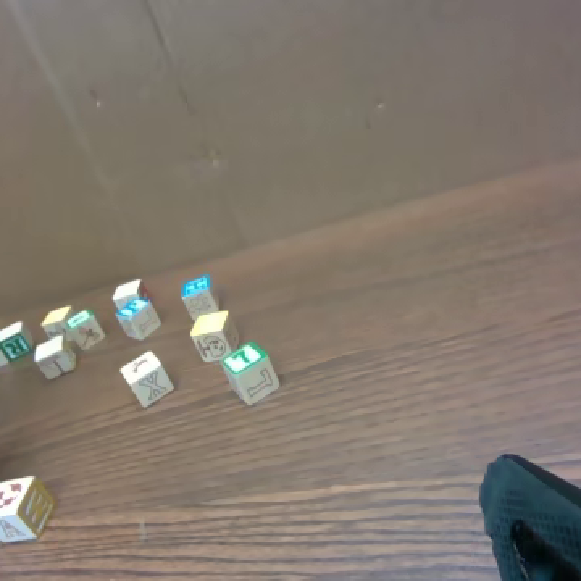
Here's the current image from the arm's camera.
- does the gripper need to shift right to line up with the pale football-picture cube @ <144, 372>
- No
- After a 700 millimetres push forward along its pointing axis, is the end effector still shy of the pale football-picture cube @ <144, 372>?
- No
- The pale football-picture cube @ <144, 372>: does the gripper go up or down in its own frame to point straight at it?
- Down
